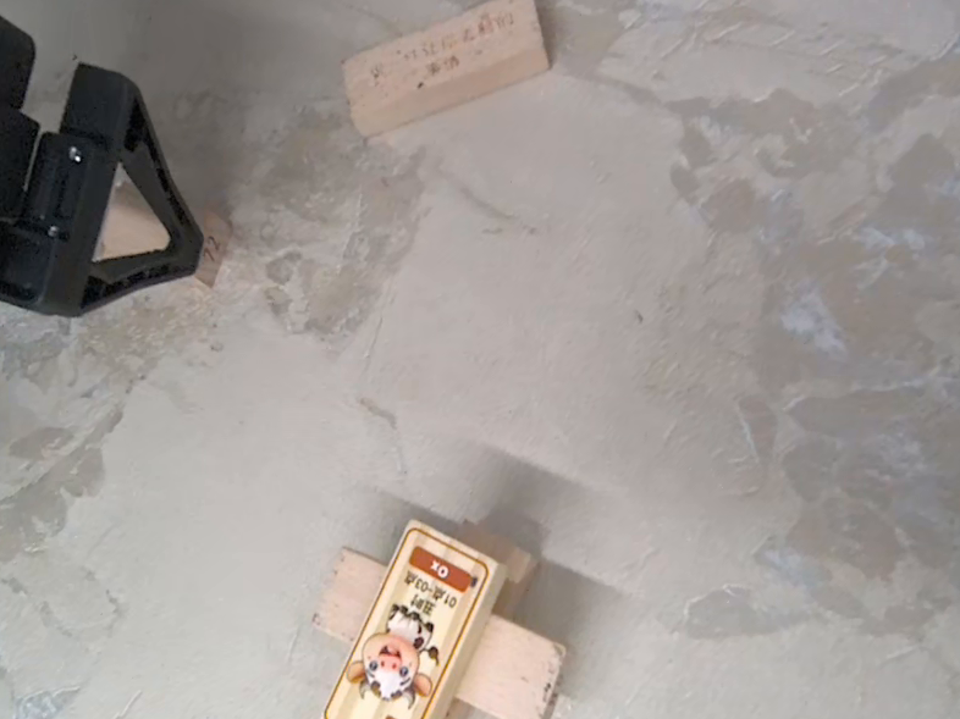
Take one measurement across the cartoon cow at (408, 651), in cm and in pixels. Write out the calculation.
Actual span ≈ 2.3 cm
Edges: (380, 697), (428, 620)
Apparent span = √((428 - 380)² + (697 - 620)²) = 91 px
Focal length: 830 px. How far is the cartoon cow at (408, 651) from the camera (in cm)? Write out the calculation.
Depth = focal length × actual span / apparent span = 830 × 2.3 / 91 = 21.0 cm
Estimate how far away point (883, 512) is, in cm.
23.9
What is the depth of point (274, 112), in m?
0.336
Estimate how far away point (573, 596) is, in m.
0.259
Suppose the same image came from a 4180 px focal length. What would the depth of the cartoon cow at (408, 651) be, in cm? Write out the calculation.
Depth = focal length × actual span / apparent span = 4180 × 2.3 / 91 = 105.6 cm
